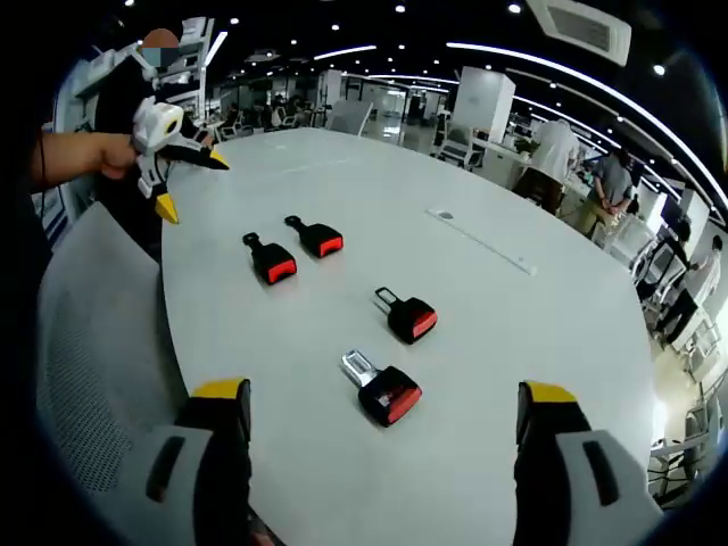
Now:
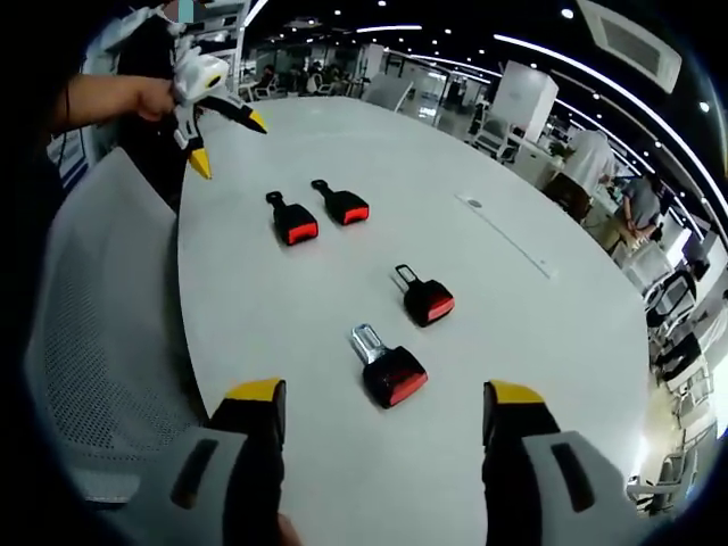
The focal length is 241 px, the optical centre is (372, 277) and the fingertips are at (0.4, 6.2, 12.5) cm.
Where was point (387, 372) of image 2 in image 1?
[381, 392]
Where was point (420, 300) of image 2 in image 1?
[403, 320]
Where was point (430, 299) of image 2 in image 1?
[413, 317]
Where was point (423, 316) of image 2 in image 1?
[409, 334]
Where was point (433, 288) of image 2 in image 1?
[415, 305]
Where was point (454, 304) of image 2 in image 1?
[437, 317]
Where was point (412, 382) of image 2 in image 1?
[407, 398]
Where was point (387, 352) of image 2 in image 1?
[378, 373]
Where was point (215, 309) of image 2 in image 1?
[208, 355]
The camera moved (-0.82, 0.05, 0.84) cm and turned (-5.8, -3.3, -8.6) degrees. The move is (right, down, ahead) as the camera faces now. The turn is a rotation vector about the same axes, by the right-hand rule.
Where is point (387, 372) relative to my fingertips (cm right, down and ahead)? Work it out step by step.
In image 1: (381, 392)
Lens distortion: small
Corrected for the turn = (381, 392) rotated by (5.8, 3.3, 8.6) degrees = (379, 365)
Disparity in x = 379 − 387 = -8 px, too small to triangulate
Estimated depth ≈ 20.4 cm
Right of the camera ≈ 1.3 cm
Down from the camera ≈ 8.5 cm
Offset = (right, down, depth) − fingertips = (1.3, 8.5, 20.4) − (0.4, 6.2, 12.5) = (0.9, 2.3, 7.9) cm
Is that point where the fingertips would close? no
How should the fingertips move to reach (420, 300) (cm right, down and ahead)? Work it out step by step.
In image 1: (403, 320)
Lens distortion: small
Corrected for the turn = (403, 320) rotated by (5.8, 3.3, 8.6) degrees = (412, 301)
Disparity in x = 412 − 420 = -8 px, too small to triangulate
Estimated depth ≈ 26.8 cm
Right of the camera = (x − centre x) × depth / focal length = (420 − 372) × 26.8 / 241 = 5.3 cm
Down from the camera = (y − centre y) × depth / focal length = (300 − 277) × 26.8 / 241 = 2.6 cm
Offset = (right, down, depth) − fingertips = (5.3, 2.6, 26.8) − (0.4, 6.2, 12.5) = (4.9, -3.6, 14.3) cm
Is that point where the fingertips would close? no
